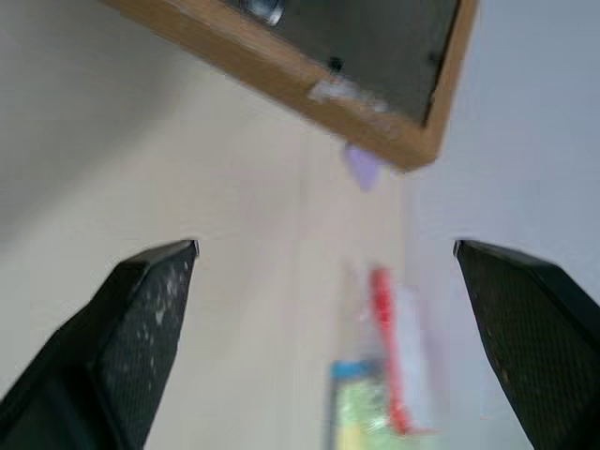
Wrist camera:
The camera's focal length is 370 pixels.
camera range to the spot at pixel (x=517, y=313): 7.4 cm
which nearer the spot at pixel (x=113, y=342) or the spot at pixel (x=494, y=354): The spot at pixel (x=113, y=342)
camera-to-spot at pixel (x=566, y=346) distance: 6.1 cm
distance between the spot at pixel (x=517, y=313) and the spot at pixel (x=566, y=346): 1.3 cm
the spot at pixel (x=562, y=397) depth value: 6.2 cm
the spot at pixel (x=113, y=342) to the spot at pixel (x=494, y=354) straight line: 7.8 cm
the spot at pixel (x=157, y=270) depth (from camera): 7.3 cm
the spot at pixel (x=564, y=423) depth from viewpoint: 6.2 cm
